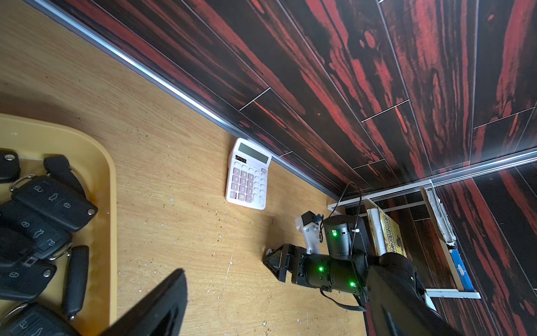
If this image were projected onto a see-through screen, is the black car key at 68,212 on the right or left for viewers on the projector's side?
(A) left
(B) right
A
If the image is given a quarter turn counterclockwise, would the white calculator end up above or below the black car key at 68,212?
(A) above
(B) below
A
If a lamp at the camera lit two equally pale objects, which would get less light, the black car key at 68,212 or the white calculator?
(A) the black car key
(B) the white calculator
B
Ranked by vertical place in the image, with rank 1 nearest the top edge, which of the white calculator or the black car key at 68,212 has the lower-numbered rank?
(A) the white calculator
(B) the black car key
A
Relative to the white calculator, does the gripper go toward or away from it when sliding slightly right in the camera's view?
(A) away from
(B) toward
A
